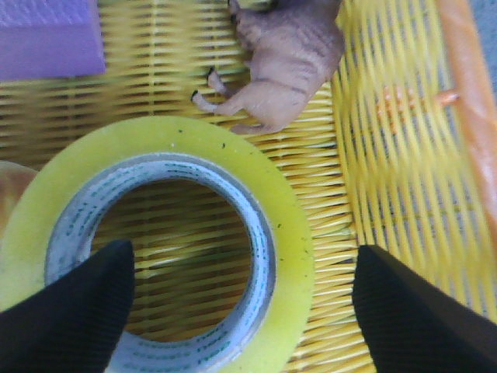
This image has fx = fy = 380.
Locate the tape with one point.
(x=159, y=245)
gap between jaw tips and the yellow basket seen at (x=388, y=163)?
around 105 millimetres
Where in the image can you see a tan toy animal?
(x=283, y=58)
Give a pixel on the purple cube, and its distance along the optical axis in mm.
(x=49, y=35), 145 millimetres
